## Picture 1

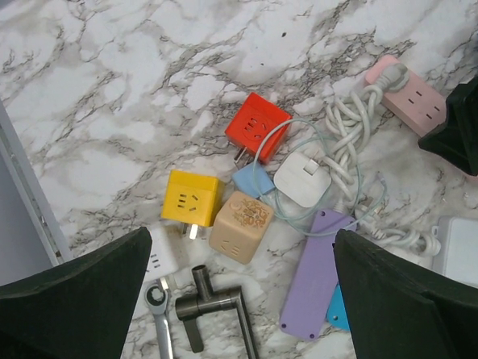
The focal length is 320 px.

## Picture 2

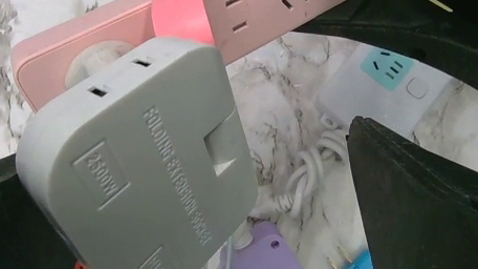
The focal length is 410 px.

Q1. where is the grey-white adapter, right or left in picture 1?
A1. right

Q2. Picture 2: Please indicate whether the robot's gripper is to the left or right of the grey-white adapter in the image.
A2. right

